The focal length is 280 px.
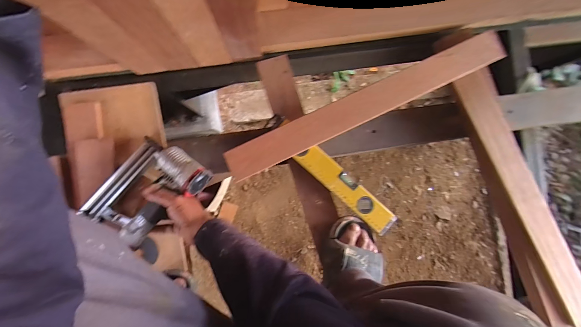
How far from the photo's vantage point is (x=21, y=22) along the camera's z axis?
0.494 feet

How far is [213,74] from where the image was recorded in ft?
2.548

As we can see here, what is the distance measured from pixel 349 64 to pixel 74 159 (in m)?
0.738

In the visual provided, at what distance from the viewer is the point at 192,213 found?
0.498 m

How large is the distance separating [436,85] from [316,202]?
14.25 inches

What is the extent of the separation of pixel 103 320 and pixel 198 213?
241 millimetres

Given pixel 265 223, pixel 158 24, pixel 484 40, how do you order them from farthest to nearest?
1. pixel 265 223
2. pixel 484 40
3. pixel 158 24

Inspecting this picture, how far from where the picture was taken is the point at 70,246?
211 millimetres

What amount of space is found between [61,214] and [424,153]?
5.445 feet

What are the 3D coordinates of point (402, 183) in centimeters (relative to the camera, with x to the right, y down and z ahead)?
(63.2, 11.4, 158.6)

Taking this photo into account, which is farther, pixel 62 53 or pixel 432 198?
pixel 432 198

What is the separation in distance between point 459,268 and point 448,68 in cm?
137.3

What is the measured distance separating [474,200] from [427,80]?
52.99 inches

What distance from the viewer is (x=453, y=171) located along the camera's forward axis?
1643 millimetres

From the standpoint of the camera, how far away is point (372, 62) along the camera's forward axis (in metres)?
0.832

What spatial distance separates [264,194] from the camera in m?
1.487

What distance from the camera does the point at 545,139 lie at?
72.82 inches

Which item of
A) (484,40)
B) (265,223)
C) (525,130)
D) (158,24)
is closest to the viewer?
(158,24)

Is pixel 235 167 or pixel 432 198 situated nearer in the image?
pixel 235 167

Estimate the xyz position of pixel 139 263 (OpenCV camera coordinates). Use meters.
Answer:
(-0.176, 0.116, 0.326)

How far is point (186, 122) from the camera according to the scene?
1239mm

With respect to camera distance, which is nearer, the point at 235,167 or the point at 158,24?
the point at 158,24

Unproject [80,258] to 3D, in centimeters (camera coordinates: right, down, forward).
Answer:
(-19.9, 9.0, 26.7)
